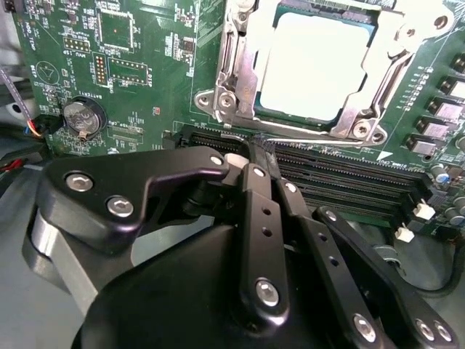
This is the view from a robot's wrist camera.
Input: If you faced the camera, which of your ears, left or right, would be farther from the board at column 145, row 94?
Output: left
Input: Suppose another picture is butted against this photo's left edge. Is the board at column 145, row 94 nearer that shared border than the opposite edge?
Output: yes
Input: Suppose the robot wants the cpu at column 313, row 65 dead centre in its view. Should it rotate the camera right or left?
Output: right
